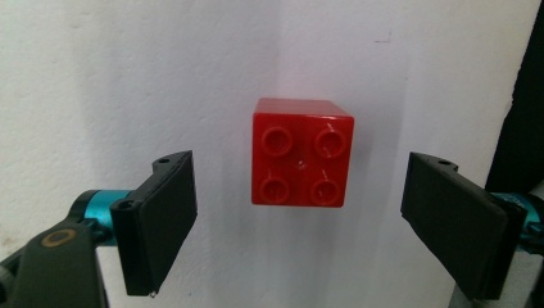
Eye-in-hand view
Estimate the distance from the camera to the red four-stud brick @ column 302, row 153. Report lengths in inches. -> About 3.3 inches
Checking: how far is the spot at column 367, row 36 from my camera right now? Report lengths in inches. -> About 4.7 inches
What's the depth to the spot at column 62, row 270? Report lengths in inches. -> About 2.0 inches
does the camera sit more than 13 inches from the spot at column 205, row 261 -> No
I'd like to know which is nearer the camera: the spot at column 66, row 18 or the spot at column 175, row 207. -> The spot at column 175, row 207
